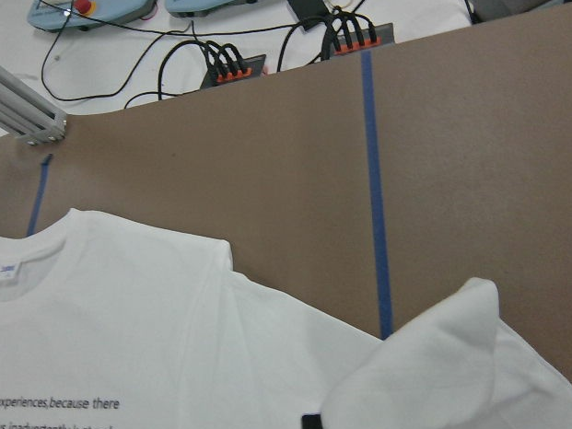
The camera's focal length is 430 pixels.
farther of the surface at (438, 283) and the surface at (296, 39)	The surface at (296, 39)
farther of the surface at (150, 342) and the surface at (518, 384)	The surface at (150, 342)
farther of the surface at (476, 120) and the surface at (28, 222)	The surface at (28, 222)
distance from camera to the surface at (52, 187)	51 cm
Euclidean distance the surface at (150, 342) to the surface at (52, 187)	25 cm
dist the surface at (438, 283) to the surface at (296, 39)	42 cm
